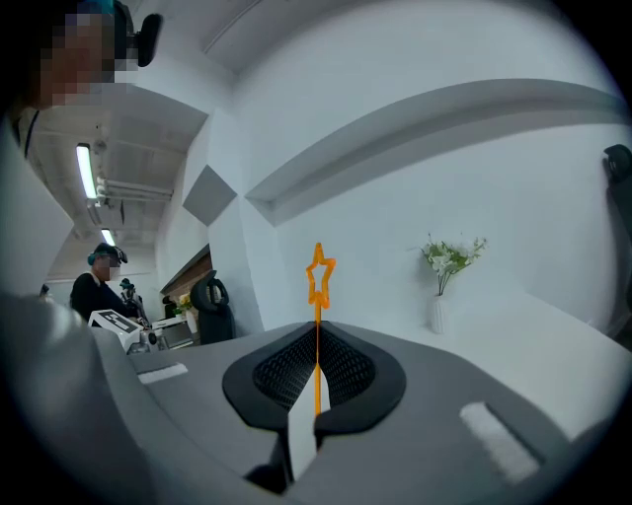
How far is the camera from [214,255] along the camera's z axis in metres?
0.756

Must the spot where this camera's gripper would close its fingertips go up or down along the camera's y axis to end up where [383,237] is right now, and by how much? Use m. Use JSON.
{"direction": "up", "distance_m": 0.100}

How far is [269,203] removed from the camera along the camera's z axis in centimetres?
77.8

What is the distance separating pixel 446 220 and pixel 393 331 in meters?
0.441

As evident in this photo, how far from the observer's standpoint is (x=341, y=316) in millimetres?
593

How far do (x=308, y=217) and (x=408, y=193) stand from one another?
16.31 inches

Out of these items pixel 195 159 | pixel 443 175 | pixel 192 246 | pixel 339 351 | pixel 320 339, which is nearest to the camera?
pixel 339 351

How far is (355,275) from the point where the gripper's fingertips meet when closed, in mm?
483

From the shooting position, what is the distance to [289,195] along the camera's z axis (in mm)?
713

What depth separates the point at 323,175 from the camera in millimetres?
618

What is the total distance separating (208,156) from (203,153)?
88 mm

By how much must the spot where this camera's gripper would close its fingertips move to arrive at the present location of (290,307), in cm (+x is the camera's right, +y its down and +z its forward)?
(-12.2, 22.6, 58.8)

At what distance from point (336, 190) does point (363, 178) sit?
4.84 inches

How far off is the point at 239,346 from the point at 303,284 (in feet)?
2.071

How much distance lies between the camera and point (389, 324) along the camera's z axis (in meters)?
0.496

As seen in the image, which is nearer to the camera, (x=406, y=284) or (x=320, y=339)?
(x=320, y=339)

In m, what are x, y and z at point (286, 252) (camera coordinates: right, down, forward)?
(-0.150, 0.014, 0.726)

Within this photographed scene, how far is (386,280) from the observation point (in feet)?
1.655

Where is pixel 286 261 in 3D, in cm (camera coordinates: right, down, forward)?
(-15.0, 5.8, 72.7)

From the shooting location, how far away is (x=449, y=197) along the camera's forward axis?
0.388 meters

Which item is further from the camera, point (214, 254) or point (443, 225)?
point (214, 254)

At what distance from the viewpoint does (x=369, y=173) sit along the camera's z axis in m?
0.521

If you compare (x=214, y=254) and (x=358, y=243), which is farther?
(x=214, y=254)

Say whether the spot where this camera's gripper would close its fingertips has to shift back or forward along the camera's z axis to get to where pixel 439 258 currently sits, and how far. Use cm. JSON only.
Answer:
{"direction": "forward", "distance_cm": 20.8}

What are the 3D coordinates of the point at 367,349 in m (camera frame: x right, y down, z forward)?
(0.024, 0.047, 0.061)

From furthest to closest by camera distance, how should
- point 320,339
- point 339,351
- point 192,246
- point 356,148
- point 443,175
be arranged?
point 192,246 → point 356,148 → point 443,175 → point 320,339 → point 339,351

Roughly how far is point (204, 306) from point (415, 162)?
2.973 feet
